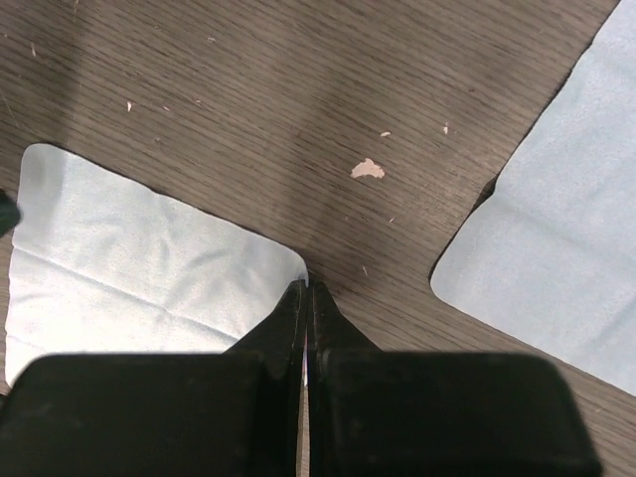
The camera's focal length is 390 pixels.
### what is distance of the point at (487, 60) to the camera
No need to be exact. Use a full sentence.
Measured from the camera, the point at (487, 60) is 112 mm away.

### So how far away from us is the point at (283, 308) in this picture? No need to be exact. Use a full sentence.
The point at (283, 308) has a depth from the camera of 111 mm.

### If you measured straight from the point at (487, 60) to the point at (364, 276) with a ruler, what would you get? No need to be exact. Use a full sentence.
From the point at (487, 60) to the point at (364, 276) it is 80 mm.

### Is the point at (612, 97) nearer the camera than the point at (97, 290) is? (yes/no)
Yes.

